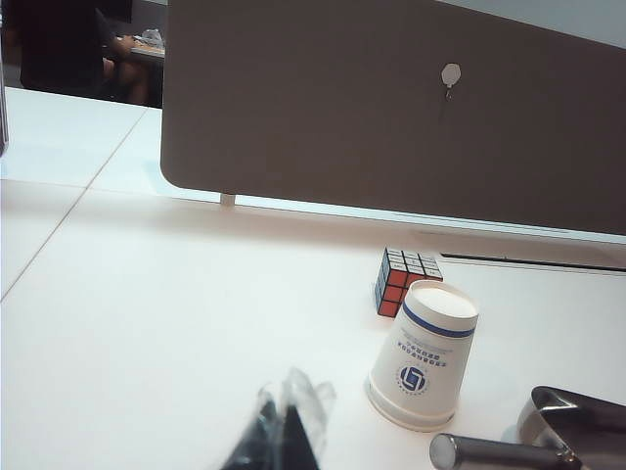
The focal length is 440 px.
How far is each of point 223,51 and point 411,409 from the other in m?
0.500

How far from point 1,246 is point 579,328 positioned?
663 mm

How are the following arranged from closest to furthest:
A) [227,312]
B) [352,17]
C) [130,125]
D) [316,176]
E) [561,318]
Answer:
[227,312] < [561,318] < [352,17] < [316,176] < [130,125]

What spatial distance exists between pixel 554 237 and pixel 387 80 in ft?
1.553

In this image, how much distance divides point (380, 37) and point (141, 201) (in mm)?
418

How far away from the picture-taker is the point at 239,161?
0.668m

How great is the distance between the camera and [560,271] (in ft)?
2.319

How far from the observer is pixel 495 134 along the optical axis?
73.4cm

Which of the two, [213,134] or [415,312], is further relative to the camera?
[213,134]

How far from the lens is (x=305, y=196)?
2.343ft

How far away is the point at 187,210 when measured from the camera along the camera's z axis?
2.142 feet

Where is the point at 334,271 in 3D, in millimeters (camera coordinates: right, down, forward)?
(16, 45, 559)

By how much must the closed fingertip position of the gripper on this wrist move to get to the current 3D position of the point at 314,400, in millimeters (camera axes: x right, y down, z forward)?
(4, 91, 255)

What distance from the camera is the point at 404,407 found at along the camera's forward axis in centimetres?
34.4

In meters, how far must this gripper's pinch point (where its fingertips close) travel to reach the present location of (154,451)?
0.233

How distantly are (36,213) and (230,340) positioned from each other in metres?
0.336

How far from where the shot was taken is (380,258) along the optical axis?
624mm

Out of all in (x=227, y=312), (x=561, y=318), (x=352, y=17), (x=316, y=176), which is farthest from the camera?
(x=316, y=176)

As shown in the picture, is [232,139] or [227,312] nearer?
[227,312]

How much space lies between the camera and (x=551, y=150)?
76.8 centimetres

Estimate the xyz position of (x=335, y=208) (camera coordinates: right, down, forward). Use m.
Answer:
(0.024, -0.050, 0.785)

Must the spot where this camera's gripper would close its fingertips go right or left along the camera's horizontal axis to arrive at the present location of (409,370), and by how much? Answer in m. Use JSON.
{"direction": "right", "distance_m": 0.076}

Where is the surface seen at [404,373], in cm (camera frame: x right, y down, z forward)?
(6.3, 10.4, 33.7)

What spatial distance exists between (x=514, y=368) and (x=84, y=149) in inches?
31.24

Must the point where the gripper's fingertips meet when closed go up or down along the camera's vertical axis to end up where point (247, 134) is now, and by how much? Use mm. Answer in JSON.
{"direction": "up", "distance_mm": 187}

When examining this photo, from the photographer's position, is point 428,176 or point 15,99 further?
point 15,99

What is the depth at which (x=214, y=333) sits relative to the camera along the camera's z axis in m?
0.403
